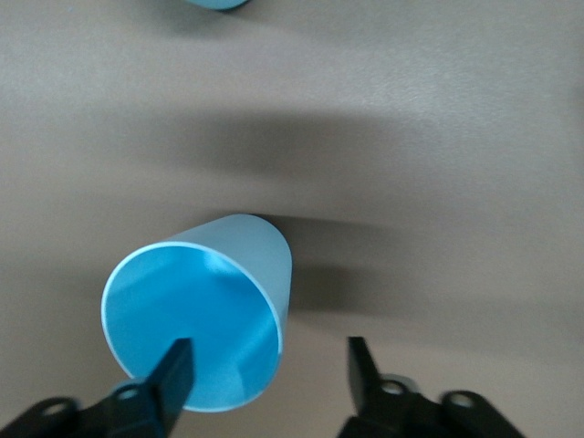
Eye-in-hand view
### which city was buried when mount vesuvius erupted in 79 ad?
pompeii was buried, along with nearby towns like herculaneum.

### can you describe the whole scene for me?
a light blue cup sits on a plain grayish surface with its open end facing the camera, between the two black gripper fingers at the bottom edge. soft shadows fall across the surface, and a bit of another blue object peeks in at the top.

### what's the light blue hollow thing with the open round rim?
a light blue cup

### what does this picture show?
it shows a light blue cup on a plain gray surface, with two black gripper fingers reaching in from the bottom.

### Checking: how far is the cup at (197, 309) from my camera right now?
0.201 m

